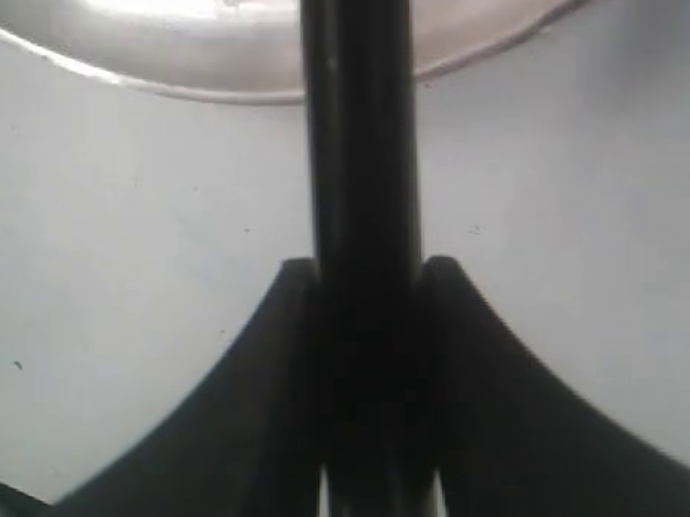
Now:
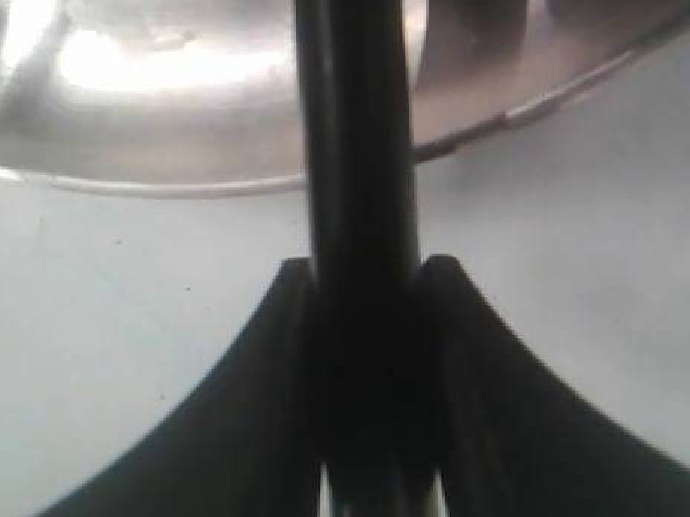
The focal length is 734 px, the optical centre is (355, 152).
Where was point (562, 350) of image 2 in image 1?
[539, 289]
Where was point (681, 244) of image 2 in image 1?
[627, 195]
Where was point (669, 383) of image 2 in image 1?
[626, 318]
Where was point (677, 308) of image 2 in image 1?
[627, 251]
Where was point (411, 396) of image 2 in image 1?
on the gripper
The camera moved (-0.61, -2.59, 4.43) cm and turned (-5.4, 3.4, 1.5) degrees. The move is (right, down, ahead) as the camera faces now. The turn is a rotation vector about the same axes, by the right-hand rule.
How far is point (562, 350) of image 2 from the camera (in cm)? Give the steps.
Same point in image 1: (539, 289)
Lens distortion: small
Corrected for the turn = (539, 289) rotated by (5.4, -3.4, -1.5) degrees = (494, 213)
Parallax in y = 213 - 350 = -137 px
Pixels from centre = 213 - 152 = 61 px
Depth = (focal length * move down - pixels from centre * move ahead) / parallax = (734 * (-2.59) - 61 * 4.43) / (-137) = (-1901.06 - 270.23) / (-137) = -2171.29 / (-137) = 15.8 cm
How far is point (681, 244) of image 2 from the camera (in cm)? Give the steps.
Same point in image 1: (627, 195)
Lens distortion: small
Corrected for the turn = (627, 195) rotated by (5.4, -3.4, -1.5) degrees = (578, 119)
Parallax in y = 119 - 244 = -125 px
Pixels from centre = 119 - 152 = -33 px
Depth = (focal length * move down - pixels from centre * move ahead) / parallax = (734 * (-2.59) - (-33) * 4.43) / (-125) = (-1901.06 - (-146.19)) / (-125) = -1754.87 / (-125) = 14.0 cm
